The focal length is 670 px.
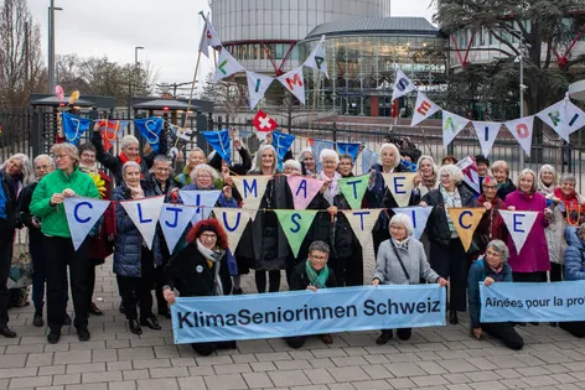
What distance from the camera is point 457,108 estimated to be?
1295 inches

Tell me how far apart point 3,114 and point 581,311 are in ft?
49.1

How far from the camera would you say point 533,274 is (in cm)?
744

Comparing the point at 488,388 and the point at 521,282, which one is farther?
the point at 521,282

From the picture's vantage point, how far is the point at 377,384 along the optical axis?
232 inches

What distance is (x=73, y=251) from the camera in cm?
688

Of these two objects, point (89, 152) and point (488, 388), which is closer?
point (488, 388)

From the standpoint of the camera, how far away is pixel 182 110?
19.1 metres

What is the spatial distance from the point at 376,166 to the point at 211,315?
3.13 metres

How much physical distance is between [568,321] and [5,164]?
6.43 m

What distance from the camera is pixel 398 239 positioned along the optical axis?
695 centimetres

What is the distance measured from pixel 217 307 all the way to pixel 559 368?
3.32m

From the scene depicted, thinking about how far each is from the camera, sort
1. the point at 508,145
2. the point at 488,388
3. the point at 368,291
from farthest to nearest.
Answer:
the point at 508,145 > the point at 368,291 > the point at 488,388

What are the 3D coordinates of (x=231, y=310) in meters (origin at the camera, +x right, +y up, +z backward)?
(-0.59, -1.11, -6.64)

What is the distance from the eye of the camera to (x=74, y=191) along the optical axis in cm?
678

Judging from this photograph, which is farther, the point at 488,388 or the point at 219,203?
the point at 219,203

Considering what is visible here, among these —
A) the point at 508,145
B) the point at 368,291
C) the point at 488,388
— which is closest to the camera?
the point at 488,388

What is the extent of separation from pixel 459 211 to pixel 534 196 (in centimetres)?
90

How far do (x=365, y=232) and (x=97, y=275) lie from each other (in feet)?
14.5

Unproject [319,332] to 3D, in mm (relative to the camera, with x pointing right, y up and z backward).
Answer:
(276, -1385, -6850)

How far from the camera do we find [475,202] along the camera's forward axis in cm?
768

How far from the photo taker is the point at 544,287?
7.04 metres

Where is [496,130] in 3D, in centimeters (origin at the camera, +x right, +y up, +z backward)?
(326, 103, -1045)
